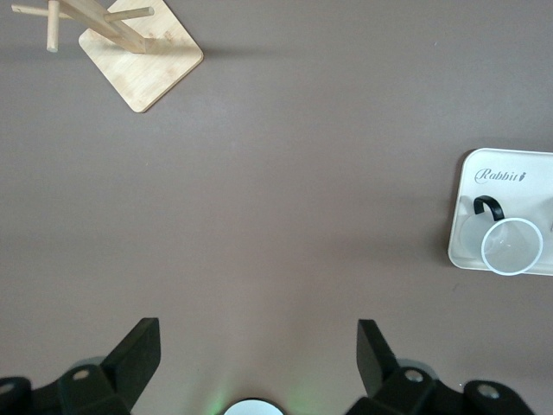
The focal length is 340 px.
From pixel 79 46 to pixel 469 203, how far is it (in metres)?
0.751

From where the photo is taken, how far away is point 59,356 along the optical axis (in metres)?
0.701

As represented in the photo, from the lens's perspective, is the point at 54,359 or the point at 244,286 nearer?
the point at 244,286

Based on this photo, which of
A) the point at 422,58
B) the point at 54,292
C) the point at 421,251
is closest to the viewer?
the point at 422,58

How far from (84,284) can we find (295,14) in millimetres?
645

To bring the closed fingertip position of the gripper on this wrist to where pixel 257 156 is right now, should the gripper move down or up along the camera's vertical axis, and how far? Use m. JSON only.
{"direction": "up", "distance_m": 0.160}

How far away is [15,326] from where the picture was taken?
0.691 metres

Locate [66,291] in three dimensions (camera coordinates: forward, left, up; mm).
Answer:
(672, 431, -163)

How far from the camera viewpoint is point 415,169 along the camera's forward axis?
0.599 meters

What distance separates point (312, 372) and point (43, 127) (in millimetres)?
702

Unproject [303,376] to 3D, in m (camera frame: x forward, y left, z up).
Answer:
(0.685, -0.050, -0.340)

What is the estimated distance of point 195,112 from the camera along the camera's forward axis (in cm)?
59.7

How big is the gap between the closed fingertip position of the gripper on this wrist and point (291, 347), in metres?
0.554

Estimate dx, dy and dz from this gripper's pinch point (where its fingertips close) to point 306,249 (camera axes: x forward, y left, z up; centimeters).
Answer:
(47.0, -6.1, -1.0)

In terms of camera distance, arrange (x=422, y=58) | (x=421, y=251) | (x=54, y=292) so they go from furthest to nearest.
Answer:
(x=54, y=292) > (x=421, y=251) > (x=422, y=58)

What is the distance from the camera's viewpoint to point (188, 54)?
1.880 feet

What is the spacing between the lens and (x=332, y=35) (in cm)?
56.4

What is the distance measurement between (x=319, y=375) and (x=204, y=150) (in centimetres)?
50.3

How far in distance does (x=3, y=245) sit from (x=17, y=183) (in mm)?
131

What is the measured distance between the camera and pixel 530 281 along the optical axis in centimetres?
62.8

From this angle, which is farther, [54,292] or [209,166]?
[54,292]

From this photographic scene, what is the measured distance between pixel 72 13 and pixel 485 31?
2.015ft

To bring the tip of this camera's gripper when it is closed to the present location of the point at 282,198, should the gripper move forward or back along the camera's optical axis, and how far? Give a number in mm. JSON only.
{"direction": "forward", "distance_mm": 455}

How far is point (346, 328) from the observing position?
66.1 cm

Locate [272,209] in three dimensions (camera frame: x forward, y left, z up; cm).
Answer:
(62.4, 1.2, 0.3)

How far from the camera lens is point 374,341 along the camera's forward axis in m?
0.129
